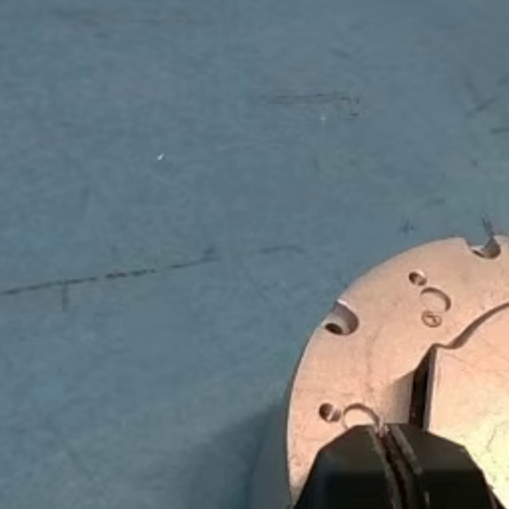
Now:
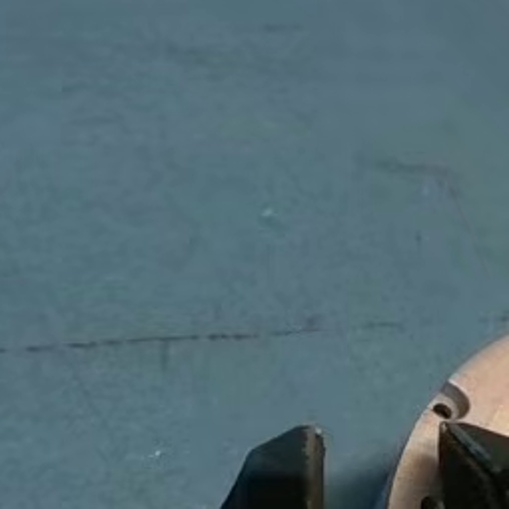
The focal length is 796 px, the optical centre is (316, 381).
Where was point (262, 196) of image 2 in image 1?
[155, 142]
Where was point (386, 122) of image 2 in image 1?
[279, 57]
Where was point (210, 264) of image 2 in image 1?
[105, 210]
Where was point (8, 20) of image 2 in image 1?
out of view
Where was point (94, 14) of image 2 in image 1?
out of view
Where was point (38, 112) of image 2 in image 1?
out of view
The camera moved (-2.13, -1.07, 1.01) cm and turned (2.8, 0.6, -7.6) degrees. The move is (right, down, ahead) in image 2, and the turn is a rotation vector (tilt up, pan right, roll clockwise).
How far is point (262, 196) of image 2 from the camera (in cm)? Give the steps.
Match in image 1: (155, 142)
Lens distortion: small
With the camera's turn undone = (155, 142) rotated by (-2.8, -0.6, 7.6) degrees = (179, 164)
Parallax in x = 179 - 262 = -83 px
Pixels from centre = 179 - 316 = -137 px
Depth = (focal length × move right - pixels from centre × move ahead) / parallax = (796 × (-2.13) - (-137) × 1.01) / (-83) = (-1695.48 - (-138.37)) / (-83) = -1557.11 / (-83) = 18.8 cm
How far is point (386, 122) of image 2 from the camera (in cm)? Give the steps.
Match in image 1: (279, 57)
Lens distortion: small
With the camera's turn undone = (279, 57) rotated by (-2.8, -0.6, 7.6) degrees = (311, 99)
Parallax in x = 311 - 386 = -75 px
Pixels from centre = 311 - 316 = -5 px
Depth = (focal length × move right - pixels from centre × move ahead) / parallax = (796 × (-2.13) - (-5) × 1.01) / (-75) = (-1695.48 - (-5.05)) / (-75) = -1690.43 / (-75) = 22.5 cm
